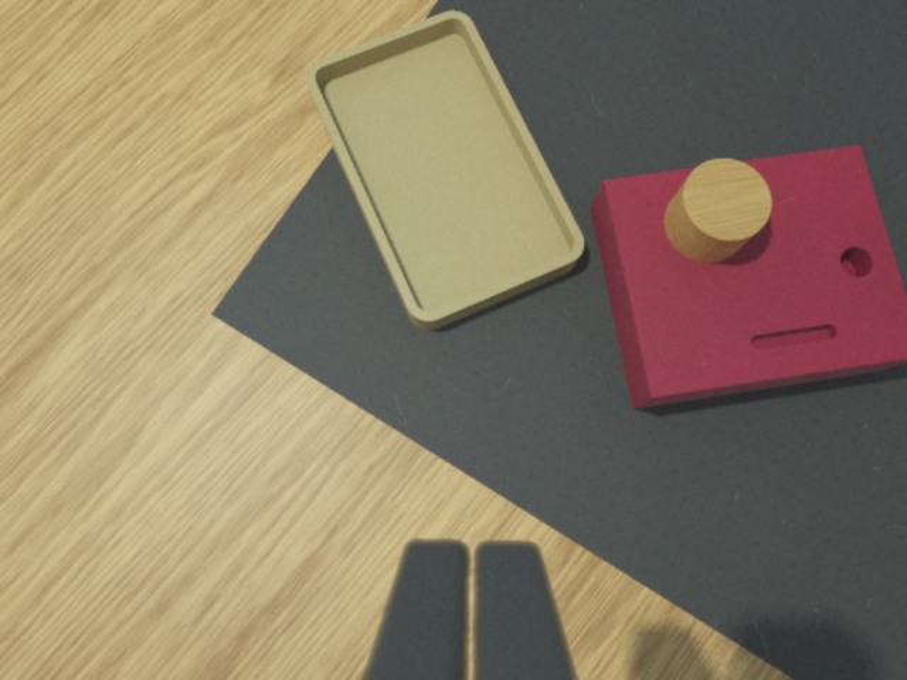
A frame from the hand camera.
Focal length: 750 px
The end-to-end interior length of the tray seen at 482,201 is 5.1 inches.
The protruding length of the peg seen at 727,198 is 1.0 inches.
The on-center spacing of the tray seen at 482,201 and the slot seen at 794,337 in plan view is 6.7 inches.
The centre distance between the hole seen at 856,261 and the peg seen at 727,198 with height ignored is 2.6 inches.
